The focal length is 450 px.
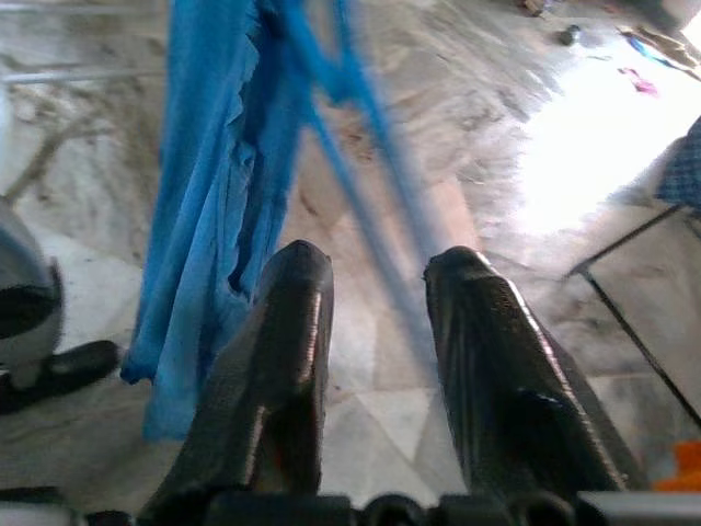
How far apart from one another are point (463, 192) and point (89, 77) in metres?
0.990

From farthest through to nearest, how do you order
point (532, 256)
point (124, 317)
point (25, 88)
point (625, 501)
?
point (532, 256) > point (25, 88) > point (124, 317) > point (625, 501)

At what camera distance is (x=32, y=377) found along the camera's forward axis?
66.5 centimetres

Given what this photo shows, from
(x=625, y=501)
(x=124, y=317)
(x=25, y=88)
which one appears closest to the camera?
(x=625, y=501)

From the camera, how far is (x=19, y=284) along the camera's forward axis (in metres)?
0.428

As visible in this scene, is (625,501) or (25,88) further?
(25,88)

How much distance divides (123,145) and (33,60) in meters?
0.308

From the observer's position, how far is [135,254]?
2.858 feet

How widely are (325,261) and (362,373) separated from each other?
82.5 cm

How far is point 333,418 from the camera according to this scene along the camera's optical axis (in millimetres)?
828

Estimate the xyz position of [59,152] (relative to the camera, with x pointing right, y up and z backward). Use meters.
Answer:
(-0.604, 0.215, -0.929)

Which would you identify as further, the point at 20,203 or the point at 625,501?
the point at 20,203

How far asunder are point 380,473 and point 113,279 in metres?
0.611

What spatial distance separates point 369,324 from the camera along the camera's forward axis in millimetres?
942

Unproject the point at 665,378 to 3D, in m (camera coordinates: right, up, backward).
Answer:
(0.811, -0.315, -1.142)

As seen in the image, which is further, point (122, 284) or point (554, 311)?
point (554, 311)

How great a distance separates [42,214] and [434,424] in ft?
2.842

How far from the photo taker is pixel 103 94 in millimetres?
1039

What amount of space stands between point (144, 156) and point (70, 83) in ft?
0.853

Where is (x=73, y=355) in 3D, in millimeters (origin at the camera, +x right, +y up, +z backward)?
(-442, -160, -714)

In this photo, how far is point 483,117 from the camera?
1.490 m

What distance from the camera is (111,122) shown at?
100.6 centimetres

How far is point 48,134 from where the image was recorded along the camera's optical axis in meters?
0.944
